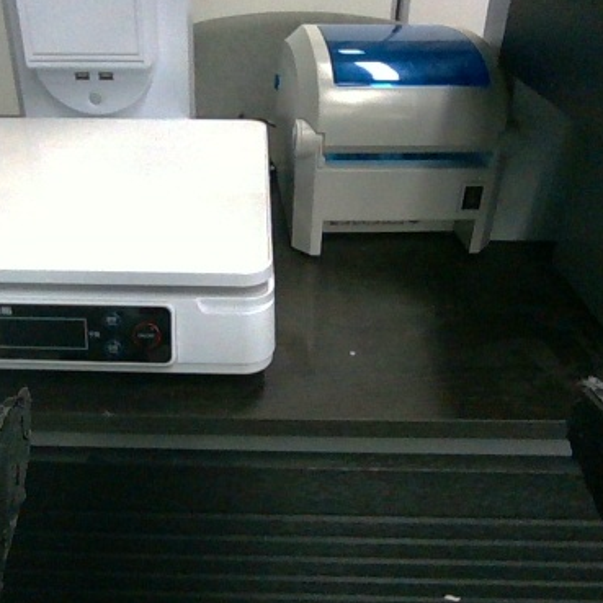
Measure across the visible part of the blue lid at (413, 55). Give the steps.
True size ≈ 12.0 cm
Edge pixels: (330, 55), (481, 55)
Size in pixels = 481 - 330 = 151 px
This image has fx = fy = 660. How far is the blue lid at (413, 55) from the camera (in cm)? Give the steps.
Depth = focal length · true size / size in pixels = 660 · 12.0 / 151 = 52.5 cm
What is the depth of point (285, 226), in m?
0.623
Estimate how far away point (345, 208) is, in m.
0.554
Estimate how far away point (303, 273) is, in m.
0.554
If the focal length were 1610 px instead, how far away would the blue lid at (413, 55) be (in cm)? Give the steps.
Depth = focal length · true size / size in pixels = 1610 · 12.0 / 151 = 127.9 cm
